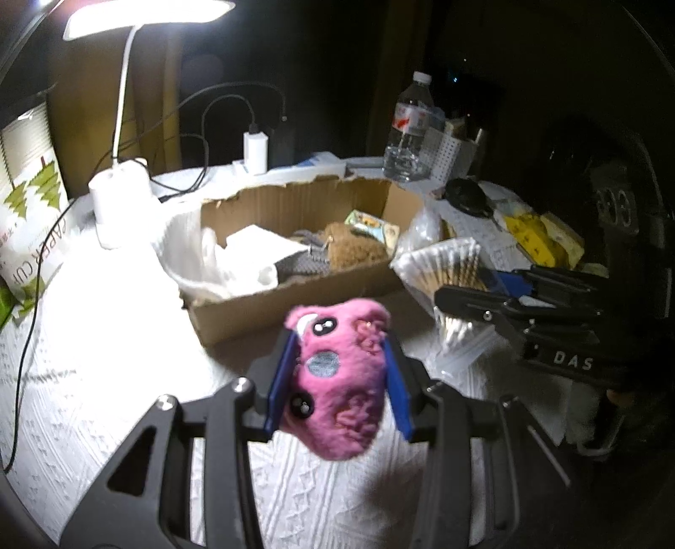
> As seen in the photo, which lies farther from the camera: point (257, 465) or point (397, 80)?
Point (397, 80).
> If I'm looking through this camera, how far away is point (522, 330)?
About 3.7 inches.
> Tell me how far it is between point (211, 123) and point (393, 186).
About 17.3 inches.
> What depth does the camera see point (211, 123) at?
About 18.1 inches.
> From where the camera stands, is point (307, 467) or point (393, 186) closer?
Point (307, 467).
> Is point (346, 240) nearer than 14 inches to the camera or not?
Yes.
